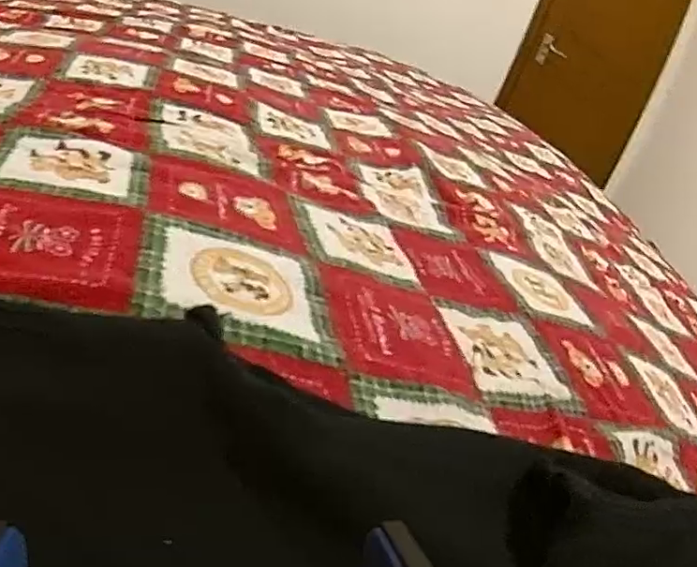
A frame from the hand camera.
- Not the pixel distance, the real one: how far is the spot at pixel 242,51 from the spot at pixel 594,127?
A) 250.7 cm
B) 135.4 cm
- A
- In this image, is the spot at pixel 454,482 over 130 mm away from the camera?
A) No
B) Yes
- B
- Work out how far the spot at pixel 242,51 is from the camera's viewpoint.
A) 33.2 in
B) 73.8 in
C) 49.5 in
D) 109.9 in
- A
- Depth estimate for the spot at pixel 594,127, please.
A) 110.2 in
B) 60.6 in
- A
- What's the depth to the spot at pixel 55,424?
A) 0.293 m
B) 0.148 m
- B
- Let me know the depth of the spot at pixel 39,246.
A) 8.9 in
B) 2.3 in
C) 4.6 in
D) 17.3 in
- A
